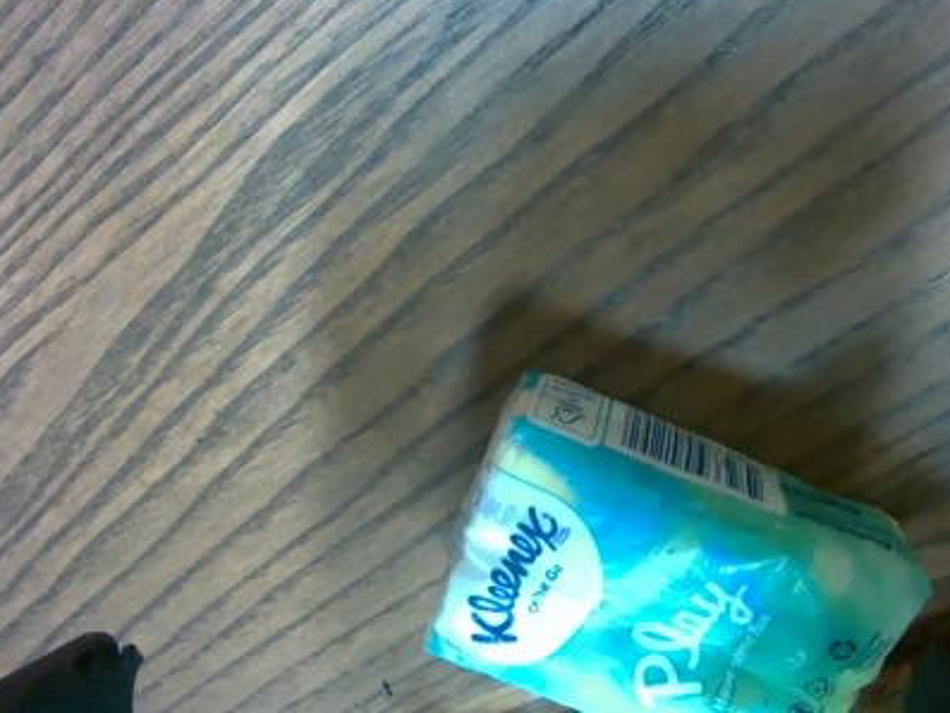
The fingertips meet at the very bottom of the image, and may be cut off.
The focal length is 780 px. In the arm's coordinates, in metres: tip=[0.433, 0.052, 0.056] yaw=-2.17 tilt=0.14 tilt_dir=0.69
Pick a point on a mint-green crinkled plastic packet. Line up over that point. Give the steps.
Mint-green crinkled plastic packet: at (680, 592)
Spot straight below the gripper: (566, 528)
Error right in the image ≈ 0.019 m
Error up in the image ≈ -0.010 m
Image right, in the arm's axes = (cos(yaw), sin(yaw)) = (cos(-2.17), sin(-2.17)) = (-0.564, -0.826)
Image up, in the arm's axes = (-sin(yaw), cos(yaw)) = (0.826, -0.564)
Move = error right × image right + error up × image up = 0.019 × (-0.564, -0.826) + (-0.010) × (0.826, -0.564) = (-0.019, -0.010) m
Goal = tip + move = (0.433, 0.052) + (-0.019, -0.010) = (0.414, 0.042) m
Length of the move = √((-0.019)² + (-0.010)²) = 0.021 m
Lined up already (within 0.02 m)? 0.021 ≥ 0.02, so no
